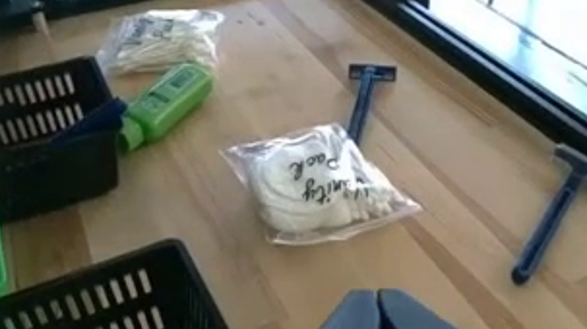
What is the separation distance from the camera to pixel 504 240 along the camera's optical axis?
1.190ft

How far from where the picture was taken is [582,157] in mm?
393

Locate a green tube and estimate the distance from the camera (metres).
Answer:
[163,103], 0.473 metres

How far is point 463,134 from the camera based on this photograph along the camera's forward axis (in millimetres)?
453

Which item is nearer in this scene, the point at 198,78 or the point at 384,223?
the point at 384,223

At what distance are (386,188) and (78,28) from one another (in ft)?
1.33

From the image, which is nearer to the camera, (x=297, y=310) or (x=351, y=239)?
(x=297, y=310)

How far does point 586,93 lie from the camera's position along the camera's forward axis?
207.1cm

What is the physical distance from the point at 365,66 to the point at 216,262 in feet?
0.76

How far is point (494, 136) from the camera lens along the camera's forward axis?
448mm

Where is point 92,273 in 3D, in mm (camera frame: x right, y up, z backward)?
(-93, -51, -291)

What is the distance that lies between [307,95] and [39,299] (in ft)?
0.93

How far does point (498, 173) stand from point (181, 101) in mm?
237

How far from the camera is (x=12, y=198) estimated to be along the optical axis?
1.294 ft

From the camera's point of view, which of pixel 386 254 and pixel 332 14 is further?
pixel 332 14

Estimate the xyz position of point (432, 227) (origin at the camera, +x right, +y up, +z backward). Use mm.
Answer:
(86, -39, -377)

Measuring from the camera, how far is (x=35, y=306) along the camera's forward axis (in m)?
0.28

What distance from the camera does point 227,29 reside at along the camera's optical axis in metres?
0.62
